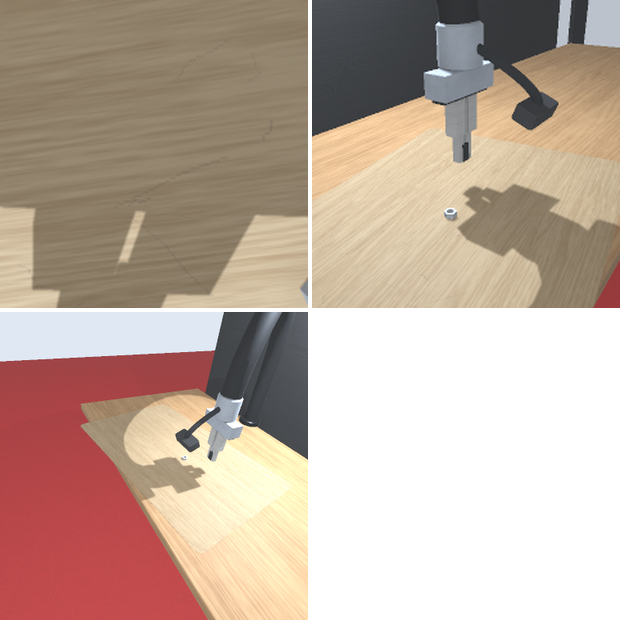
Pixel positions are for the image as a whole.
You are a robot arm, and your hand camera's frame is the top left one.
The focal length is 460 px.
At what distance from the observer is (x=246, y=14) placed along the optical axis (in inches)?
5.52

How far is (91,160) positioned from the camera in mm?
141

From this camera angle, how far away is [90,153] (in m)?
0.14

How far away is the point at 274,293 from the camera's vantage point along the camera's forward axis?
0.16 metres

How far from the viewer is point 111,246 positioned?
0.15 metres
